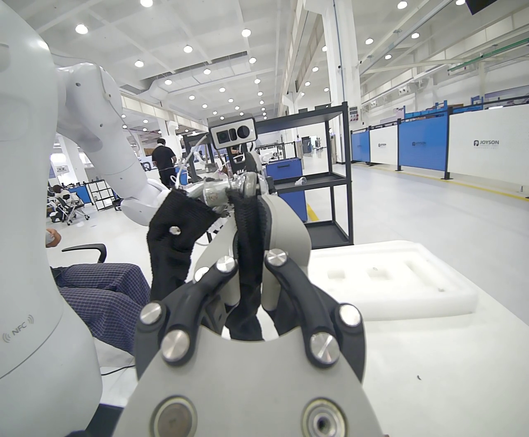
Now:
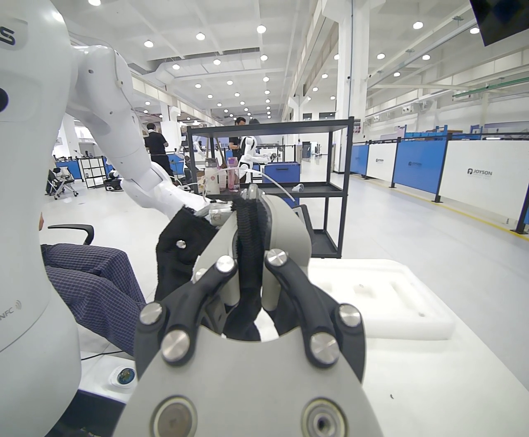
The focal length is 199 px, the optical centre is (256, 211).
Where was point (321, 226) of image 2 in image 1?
[330, 218]
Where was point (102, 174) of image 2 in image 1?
[110, 195]
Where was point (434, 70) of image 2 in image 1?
[425, 47]
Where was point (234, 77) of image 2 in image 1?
[226, 83]
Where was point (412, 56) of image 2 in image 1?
[400, 36]
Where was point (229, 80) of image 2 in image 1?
[222, 87]
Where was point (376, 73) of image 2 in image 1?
[367, 59]
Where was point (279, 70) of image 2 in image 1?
[269, 70]
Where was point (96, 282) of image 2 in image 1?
[113, 297]
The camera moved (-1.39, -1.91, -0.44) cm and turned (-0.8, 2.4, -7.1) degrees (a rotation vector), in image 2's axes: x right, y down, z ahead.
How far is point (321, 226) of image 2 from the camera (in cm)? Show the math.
Match in image 1: (330, 218)
Lens distortion: small
Corrected for the turn = (330, 218) rotated by (0.8, -2.4, 7.1) degrees = (319, 224)
Shift in x = 319 − 321 = -2 px, too small to triangulate
Estimated depth ≈ 226.1 cm
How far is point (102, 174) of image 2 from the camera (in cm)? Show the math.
Match in image 1: (110, 195)
Lens distortion: small
Corrected for the turn = (110, 195) rotated by (0.8, -2.4, 7.1) degrees = (100, 173)
Shift in x = 100 − 102 = -2 px, too small to triangulate
Estimated depth ≈ 486.5 cm
